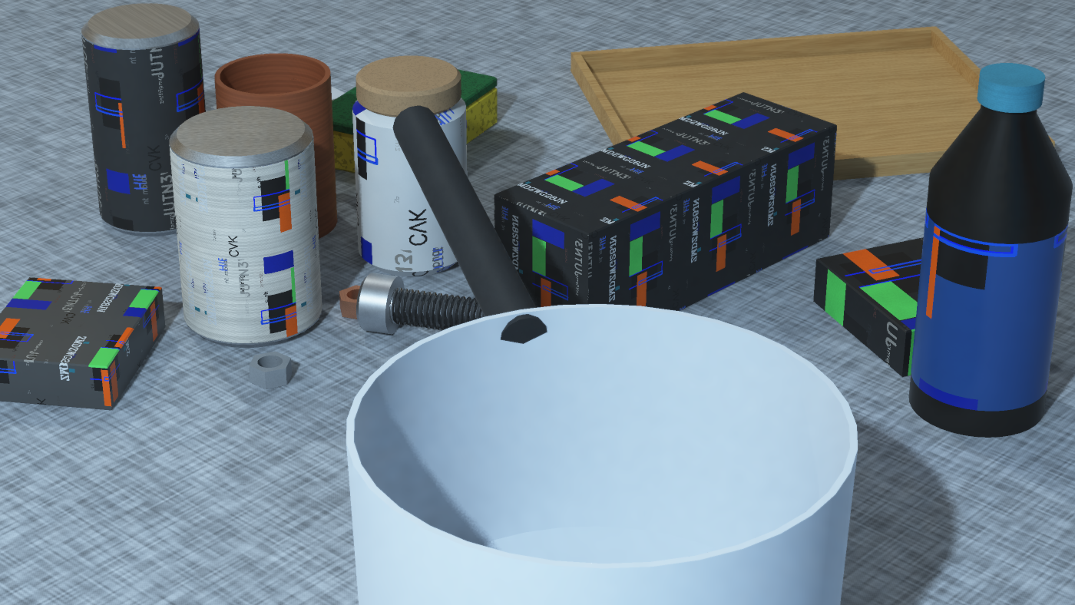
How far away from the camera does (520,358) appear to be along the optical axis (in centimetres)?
94.0

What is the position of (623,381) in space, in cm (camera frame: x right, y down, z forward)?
(3.8, 3.5, 95.0)

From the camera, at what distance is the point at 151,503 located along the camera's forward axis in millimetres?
1008

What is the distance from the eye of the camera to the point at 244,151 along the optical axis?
1.095 meters

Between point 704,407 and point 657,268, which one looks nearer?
point 704,407

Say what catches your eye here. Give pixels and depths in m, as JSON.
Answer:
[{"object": "box", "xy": [76, 341], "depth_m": 1.094}, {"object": "jar", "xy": [385, 171], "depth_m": 1.181}]

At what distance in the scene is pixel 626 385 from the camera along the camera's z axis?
3.120 ft

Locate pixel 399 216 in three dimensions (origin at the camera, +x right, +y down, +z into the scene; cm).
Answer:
(-7.6, -4.7, 119.1)

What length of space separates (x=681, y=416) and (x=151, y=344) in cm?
32.7

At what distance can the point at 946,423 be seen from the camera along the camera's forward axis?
1.065 m

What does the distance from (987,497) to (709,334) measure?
7.08 inches

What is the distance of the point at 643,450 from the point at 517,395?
0.064 meters

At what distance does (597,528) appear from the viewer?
983 millimetres

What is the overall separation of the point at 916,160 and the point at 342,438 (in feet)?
1.495

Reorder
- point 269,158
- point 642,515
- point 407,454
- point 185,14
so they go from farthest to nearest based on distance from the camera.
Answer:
point 185,14, point 269,158, point 642,515, point 407,454

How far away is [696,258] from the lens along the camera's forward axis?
1172 millimetres

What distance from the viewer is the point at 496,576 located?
0.773 m

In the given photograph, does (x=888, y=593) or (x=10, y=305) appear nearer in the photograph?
(x=888, y=593)
